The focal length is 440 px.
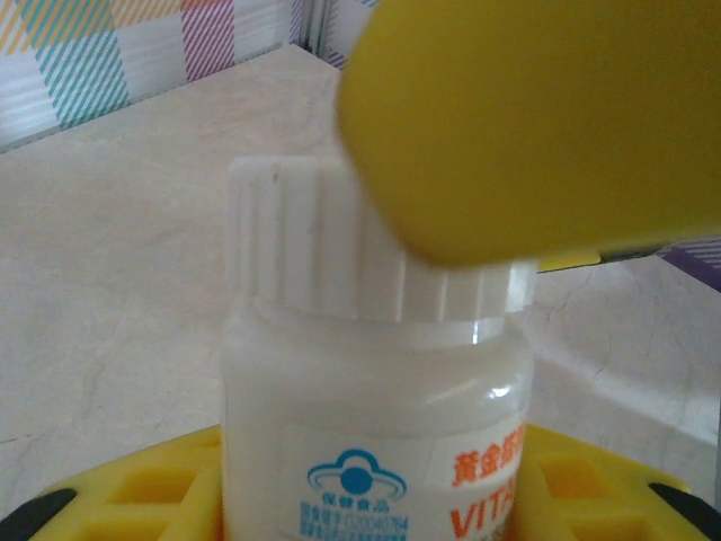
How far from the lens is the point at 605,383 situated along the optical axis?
0.42m

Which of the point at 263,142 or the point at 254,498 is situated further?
the point at 263,142

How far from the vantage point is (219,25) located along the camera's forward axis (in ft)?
1.91

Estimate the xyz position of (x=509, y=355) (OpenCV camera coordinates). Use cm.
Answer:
(2.1, 1.1, 6.1)

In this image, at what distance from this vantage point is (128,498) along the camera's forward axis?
6.8 centimetres

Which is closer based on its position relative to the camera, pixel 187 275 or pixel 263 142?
pixel 187 275

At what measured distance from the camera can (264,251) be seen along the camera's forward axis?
57 millimetres

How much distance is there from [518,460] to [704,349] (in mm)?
546

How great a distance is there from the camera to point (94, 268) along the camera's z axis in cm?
37.4

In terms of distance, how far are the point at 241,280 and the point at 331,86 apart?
2.115 ft

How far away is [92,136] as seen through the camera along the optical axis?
47.1cm

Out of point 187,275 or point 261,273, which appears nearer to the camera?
point 261,273

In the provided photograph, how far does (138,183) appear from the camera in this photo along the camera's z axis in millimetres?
445

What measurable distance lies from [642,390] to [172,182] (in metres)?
0.51

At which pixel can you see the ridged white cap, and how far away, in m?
(338, 259), 0.053 m

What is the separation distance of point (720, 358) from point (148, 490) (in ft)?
1.94

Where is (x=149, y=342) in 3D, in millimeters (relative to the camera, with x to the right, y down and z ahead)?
(-160, 55, 345)

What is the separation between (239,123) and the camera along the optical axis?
543mm
